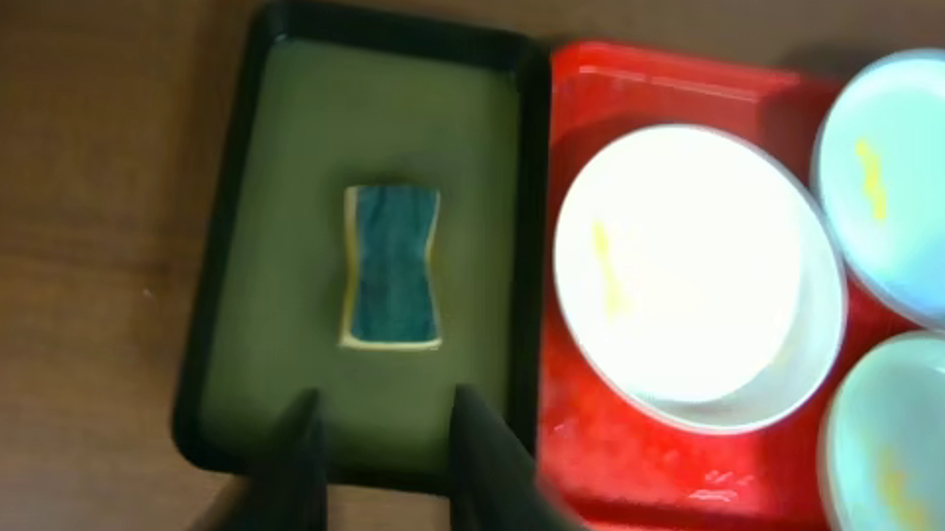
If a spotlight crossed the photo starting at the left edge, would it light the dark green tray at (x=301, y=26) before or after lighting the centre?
before
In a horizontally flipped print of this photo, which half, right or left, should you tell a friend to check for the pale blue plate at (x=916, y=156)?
left
